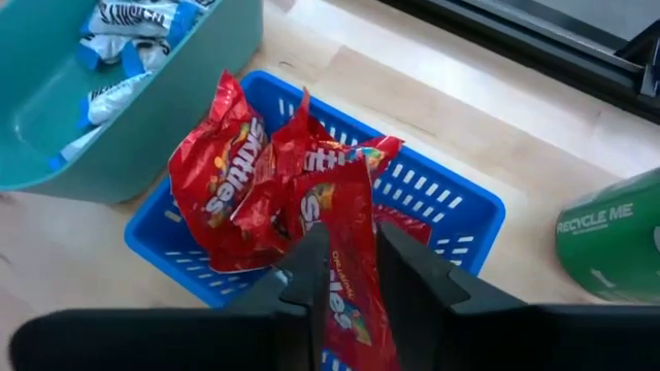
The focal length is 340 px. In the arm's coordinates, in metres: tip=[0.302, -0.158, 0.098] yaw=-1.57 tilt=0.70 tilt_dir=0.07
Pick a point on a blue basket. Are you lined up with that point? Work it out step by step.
Blue basket: pixel (418, 187)
Going straight down, the gripper lands at: (359, 252)
Gap right in the picture: about 0.034 m
Gap up in the picture: about 0.042 m
Picture right, in the arm's axes = (cos(yaw), sin(yaw)) = (cos(-1.57), sin(-1.57)) = (0.001, -1.000)
Picture up, in the arm's axes = (-sin(yaw), cos(yaw)) = (1.000, 0.001)
Move = gap right * picture right + gap up * picture up = 0.034 * (0.001, -1.000) + 0.042 * (1.000, 0.001) = (0.042, -0.034) m
Target = tip + move = (0.302, -0.158) + (0.042, -0.034) = (0.344, -0.192) m
Length of the move = sqrt(0.042^2 + (-0.034)^2) = 0.054 m
Lined up (within 0.02 m)? 0.054 >= 0.02, so no
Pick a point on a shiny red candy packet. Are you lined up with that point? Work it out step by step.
Shiny red candy packet: pixel (217, 154)
Going straight down, the gripper lands at: (359, 252)
Gap right in the picture: about -0.067 m
Gap up in the picture: about 0.050 m
Picture right, in the arm's axes = (cos(yaw), sin(yaw)) = (cos(-1.57), sin(-1.57)) = (0.001, -1.000)
Picture up, in the arm's axes = (-sin(yaw), cos(yaw)) = (1.000, 0.001)
Move = gap right * picture right + gap up * picture up = -0.067 * (0.001, -1.000) + 0.050 * (1.000, 0.001) = (0.050, 0.067) m
Target = tip + move = (0.302, -0.158) + (0.050, 0.067) = (0.352, -0.091) m
Length of the move = sqrt(0.050^2 + 0.067^2) = 0.084 m
Lined up (within 0.02 m)? 0.084 >= 0.02, so no
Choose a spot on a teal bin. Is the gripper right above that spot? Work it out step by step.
Teal bin: pixel (116, 168)
Going straight down, the gripper lands at: (359, 252)
Gap right in the picture: about -0.127 m
Gap up in the picture: about 0.049 m
Picture right, in the arm's axes = (cos(yaw), sin(yaw)) = (cos(-1.57), sin(-1.57)) = (0.001, -1.000)
Picture up, in the arm's axes = (-sin(yaw), cos(yaw)) = (1.000, 0.001)
Move = gap right * picture right + gap up * picture up = -0.127 * (0.001, -1.000) + 0.049 * (1.000, 0.001) = (0.049, 0.127) m
Target = tip + move = (0.302, -0.158) + (0.049, 0.127) = (0.351, -0.031) m
Length of the move = sqrt(0.049^2 + 0.127^2) = 0.136 m
Lined up (within 0.02 m)? 0.136 >= 0.02, so no
